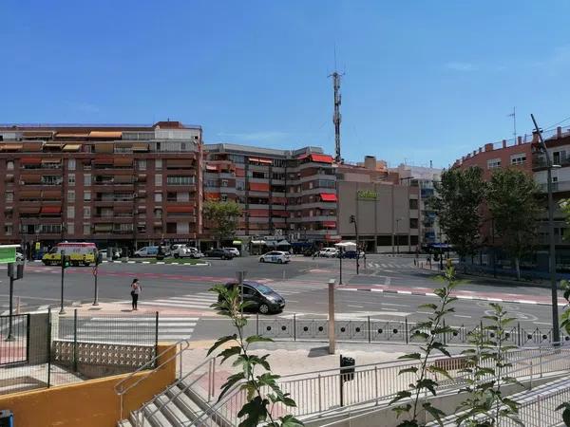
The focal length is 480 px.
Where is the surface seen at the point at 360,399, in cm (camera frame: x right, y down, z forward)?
(157, 388, 988)

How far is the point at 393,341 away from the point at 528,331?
23.3 ft

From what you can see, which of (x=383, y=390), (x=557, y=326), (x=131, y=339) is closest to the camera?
(x=383, y=390)

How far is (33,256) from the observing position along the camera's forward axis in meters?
69.1

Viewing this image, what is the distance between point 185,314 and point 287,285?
642 inches

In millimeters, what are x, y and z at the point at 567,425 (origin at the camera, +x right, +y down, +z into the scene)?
(1877, 1410, 3158)

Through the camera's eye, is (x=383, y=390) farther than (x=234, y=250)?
No

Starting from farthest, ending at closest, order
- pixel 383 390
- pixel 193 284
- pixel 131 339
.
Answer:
pixel 193 284, pixel 131 339, pixel 383 390

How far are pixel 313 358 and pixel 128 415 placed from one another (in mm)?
6670

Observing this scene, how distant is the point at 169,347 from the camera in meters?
11.3

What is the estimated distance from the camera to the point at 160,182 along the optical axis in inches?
3135

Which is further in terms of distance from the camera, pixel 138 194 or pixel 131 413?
pixel 138 194

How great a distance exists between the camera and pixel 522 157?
54812mm

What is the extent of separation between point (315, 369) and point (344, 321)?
6.60 meters

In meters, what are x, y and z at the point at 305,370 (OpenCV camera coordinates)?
(0.59, 4.56, 13.80)

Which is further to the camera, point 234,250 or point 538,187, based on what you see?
point 234,250

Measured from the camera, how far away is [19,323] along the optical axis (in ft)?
39.5

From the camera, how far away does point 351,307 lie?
28281 mm

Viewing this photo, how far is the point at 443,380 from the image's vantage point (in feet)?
34.6

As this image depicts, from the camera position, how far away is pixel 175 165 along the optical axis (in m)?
79.5

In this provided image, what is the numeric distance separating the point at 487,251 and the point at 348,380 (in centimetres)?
5544

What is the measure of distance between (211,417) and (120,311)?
1888cm

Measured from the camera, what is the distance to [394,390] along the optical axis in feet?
35.2
